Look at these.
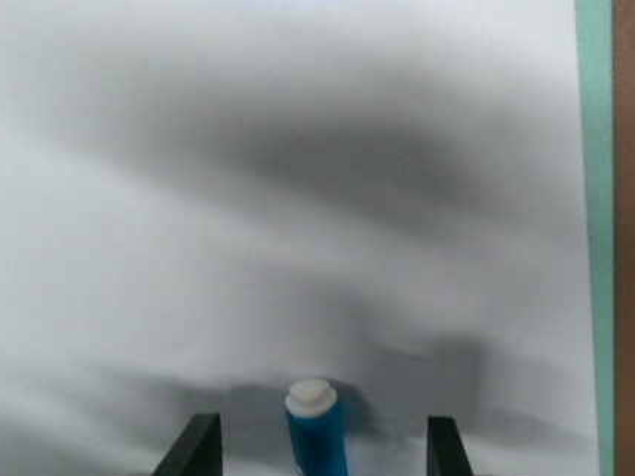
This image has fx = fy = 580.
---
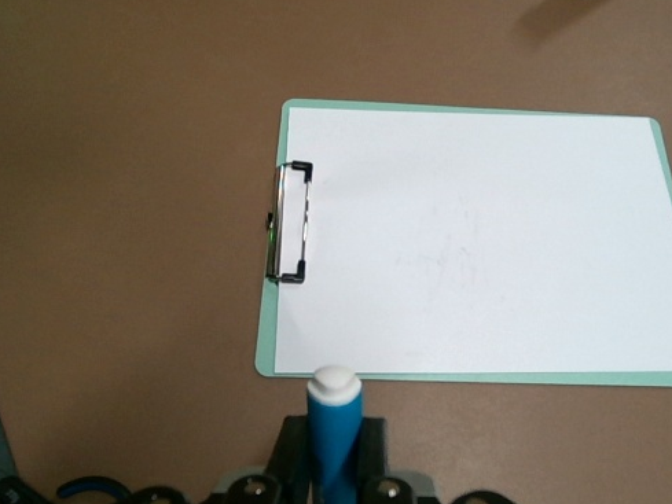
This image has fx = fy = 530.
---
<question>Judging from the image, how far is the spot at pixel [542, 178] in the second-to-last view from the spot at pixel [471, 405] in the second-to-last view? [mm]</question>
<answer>roughly 73 mm</answer>
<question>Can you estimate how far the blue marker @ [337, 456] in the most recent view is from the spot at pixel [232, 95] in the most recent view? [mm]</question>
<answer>roughly 355 mm</answer>
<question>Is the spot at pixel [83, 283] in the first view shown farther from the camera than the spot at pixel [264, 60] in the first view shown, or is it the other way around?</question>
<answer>the spot at pixel [83, 283] in the first view shown</answer>
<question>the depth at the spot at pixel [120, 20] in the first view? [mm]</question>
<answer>roughly 153 mm</answer>
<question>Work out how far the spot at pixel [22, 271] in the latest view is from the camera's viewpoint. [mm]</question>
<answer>roughly 379 mm</answer>
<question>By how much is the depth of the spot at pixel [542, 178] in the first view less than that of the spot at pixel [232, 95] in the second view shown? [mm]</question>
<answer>287 mm</answer>
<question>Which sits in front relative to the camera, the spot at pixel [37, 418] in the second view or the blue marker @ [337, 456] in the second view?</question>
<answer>the blue marker @ [337, 456] in the second view</answer>
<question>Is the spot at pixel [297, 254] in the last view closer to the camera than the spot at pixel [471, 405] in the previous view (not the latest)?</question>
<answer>no</answer>
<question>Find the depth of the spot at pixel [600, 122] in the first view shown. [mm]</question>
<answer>roughly 147 mm</answer>
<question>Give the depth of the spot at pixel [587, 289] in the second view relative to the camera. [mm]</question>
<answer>roughly 366 mm</answer>
